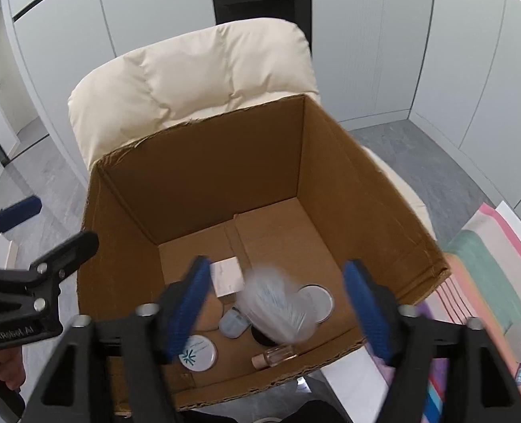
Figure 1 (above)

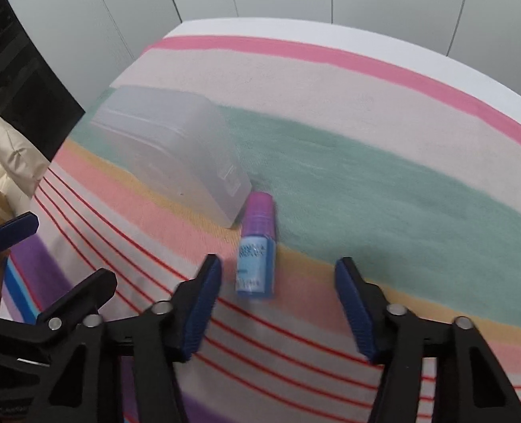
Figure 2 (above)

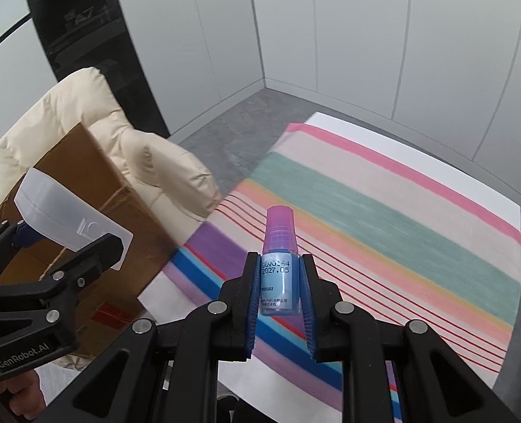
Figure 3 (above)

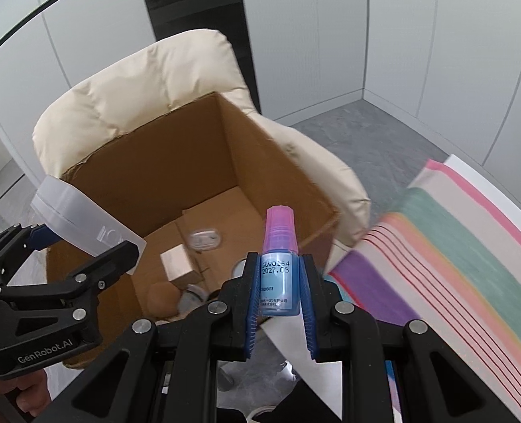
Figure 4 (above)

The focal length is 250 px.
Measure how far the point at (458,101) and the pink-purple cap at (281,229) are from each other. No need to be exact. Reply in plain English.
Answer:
~125 cm
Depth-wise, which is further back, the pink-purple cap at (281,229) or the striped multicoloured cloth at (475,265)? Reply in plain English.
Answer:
The striped multicoloured cloth, it's more distant.
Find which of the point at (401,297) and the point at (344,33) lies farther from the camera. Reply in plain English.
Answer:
The point at (344,33) lies farther out.
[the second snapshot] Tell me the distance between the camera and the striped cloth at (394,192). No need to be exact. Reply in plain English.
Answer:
About 13 cm.
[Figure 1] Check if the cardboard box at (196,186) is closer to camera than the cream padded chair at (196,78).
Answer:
Yes.
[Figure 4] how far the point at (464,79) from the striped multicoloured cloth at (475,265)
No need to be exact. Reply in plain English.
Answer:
Somewhere around 98 cm.
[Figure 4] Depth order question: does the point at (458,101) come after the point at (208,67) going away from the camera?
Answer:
Yes.
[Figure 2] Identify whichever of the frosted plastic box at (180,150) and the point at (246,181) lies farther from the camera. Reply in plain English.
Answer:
The point at (246,181), I'd say.
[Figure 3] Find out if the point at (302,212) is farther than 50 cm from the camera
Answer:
No.
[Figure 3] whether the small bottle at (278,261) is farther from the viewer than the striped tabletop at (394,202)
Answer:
No.
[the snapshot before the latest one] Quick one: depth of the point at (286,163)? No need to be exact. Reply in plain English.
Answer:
I'd estimate 46 cm.
